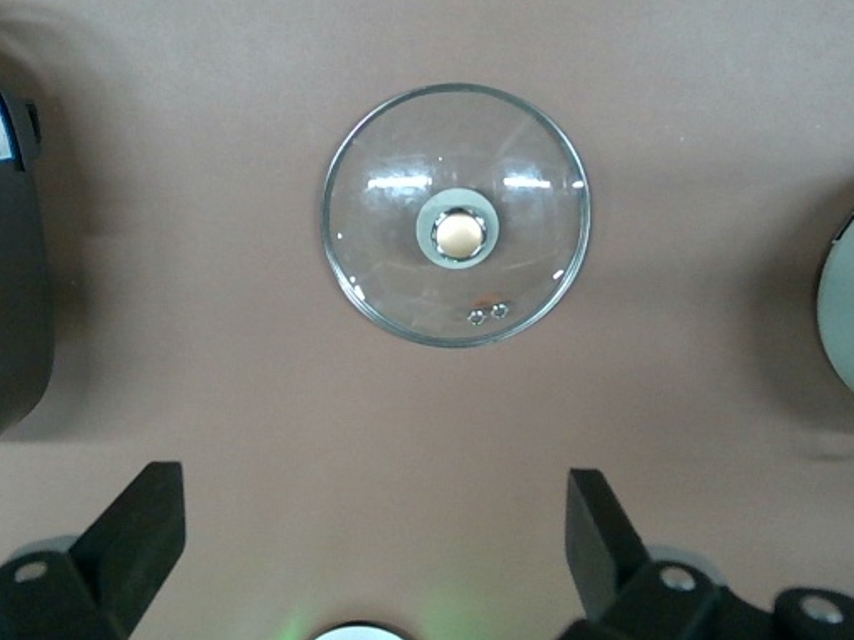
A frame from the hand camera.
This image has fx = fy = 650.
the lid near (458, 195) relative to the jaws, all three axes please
Roughly 0.044 m to the right, 0.080 m up and 0.396 m forward.
